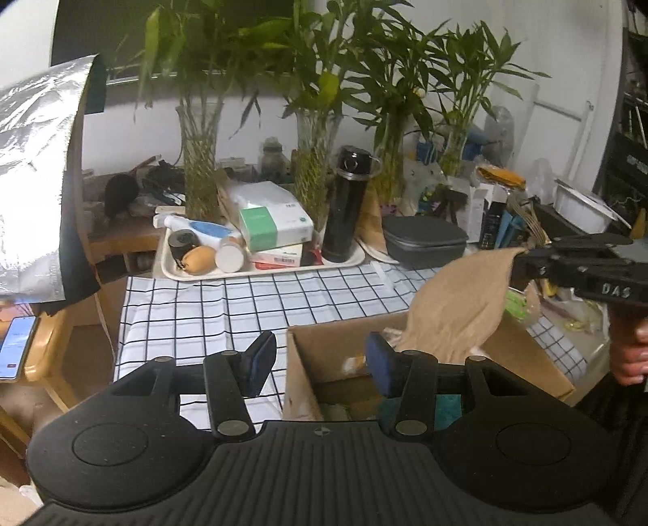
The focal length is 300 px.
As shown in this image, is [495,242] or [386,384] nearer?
[386,384]

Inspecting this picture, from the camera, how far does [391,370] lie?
107 millimetres

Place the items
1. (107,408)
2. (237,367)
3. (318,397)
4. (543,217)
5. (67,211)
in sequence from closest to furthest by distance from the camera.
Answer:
(107,408) → (237,367) → (318,397) → (67,211) → (543,217)

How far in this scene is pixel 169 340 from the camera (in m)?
0.411

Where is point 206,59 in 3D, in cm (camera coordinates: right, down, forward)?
(-22.0, -40.1, 43.9)

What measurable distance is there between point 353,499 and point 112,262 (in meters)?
1.050

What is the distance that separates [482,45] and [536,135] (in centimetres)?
75.3

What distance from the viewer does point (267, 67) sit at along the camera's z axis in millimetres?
525

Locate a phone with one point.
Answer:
(16, 348)

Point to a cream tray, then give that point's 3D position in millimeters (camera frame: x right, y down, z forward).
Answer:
(178, 275), at (-271, 13, 525)

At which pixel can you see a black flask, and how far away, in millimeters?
(344, 206), 589 millimeters

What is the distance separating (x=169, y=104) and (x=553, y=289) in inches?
56.17

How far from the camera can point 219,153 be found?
3.467ft

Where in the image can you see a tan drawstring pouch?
[458,308]

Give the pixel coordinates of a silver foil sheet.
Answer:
(33, 182)

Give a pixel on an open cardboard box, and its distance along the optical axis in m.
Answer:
[302,376], 0.217 m

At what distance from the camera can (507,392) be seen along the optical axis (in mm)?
73

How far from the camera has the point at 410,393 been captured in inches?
2.90

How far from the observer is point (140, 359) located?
37.0cm

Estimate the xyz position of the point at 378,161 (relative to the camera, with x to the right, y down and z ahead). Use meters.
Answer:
(0.108, -0.204, 0.538)

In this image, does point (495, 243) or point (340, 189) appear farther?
point (495, 243)

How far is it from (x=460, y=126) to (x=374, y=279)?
1.872ft

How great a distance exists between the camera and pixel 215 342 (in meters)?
0.429
